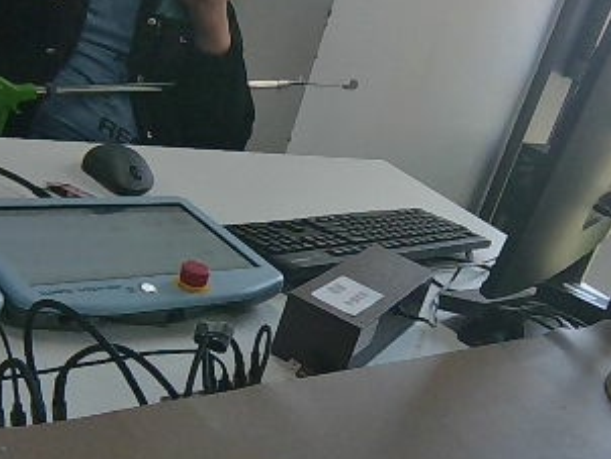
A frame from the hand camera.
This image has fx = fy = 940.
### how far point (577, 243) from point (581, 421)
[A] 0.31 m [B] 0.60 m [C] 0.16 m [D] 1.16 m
A

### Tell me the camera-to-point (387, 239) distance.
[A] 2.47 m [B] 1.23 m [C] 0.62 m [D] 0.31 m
B

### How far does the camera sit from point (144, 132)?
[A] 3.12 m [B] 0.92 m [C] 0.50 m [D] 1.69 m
D

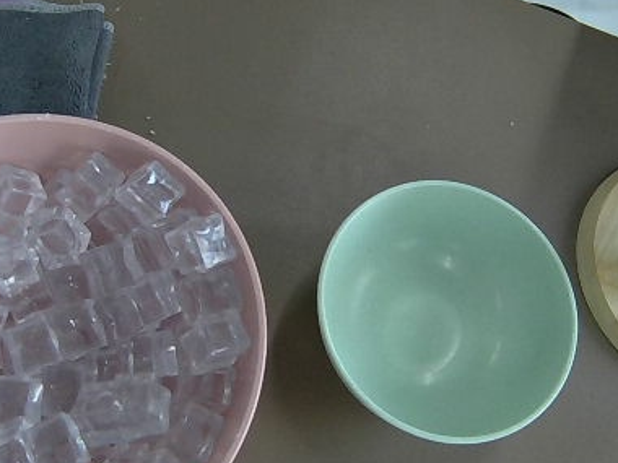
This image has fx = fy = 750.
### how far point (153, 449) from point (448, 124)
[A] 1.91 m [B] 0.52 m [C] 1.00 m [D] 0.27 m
D

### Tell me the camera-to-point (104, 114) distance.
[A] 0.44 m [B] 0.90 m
A

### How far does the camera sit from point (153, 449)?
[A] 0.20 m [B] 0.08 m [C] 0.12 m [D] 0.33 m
D

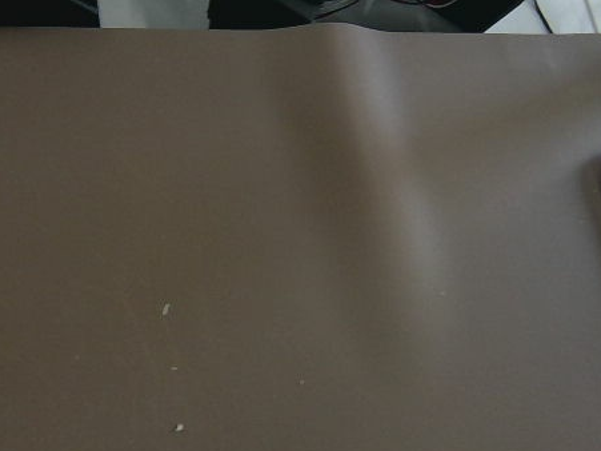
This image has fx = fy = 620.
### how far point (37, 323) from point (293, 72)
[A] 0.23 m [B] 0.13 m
A

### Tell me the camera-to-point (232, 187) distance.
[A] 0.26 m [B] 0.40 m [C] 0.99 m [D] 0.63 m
B

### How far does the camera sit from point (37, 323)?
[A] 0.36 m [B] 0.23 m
A

